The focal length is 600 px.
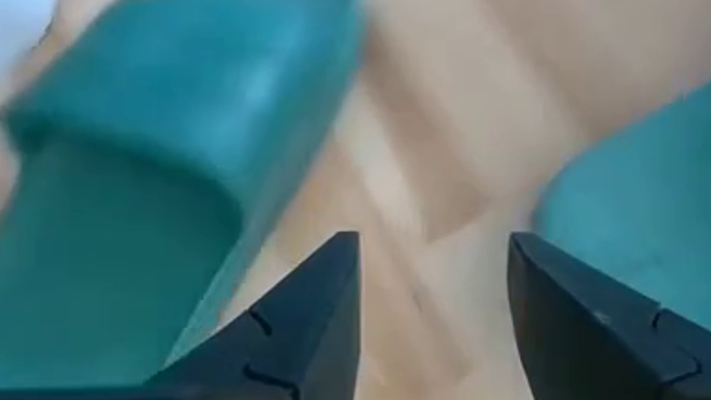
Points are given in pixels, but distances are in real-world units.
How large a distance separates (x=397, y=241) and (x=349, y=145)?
0.158 feet

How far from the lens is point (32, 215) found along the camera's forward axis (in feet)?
0.773

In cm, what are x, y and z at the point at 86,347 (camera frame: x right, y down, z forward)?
(-9.3, 5.1, 21.8)

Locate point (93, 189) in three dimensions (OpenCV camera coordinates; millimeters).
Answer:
(-97, -4, 230)

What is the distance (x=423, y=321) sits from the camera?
234mm

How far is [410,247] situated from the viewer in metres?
0.245

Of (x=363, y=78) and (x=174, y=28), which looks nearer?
(x=174, y=28)

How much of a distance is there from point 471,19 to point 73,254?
7.76 inches

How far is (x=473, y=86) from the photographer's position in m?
0.267

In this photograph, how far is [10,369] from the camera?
218 millimetres

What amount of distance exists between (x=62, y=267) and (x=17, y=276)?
0.057ft

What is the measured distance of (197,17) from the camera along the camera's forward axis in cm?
23.4

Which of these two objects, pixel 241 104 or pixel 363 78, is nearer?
pixel 241 104

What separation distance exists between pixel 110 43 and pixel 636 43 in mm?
227

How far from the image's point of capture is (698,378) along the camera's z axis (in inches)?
2.34

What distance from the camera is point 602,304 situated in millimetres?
76

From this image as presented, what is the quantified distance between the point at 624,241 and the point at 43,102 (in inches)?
8.85

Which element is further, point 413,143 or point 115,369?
point 413,143

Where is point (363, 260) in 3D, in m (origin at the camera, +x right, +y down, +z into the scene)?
(0.004, 0.024, 0.245)

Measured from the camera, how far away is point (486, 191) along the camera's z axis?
25.0 centimetres

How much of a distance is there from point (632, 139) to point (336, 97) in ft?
0.417
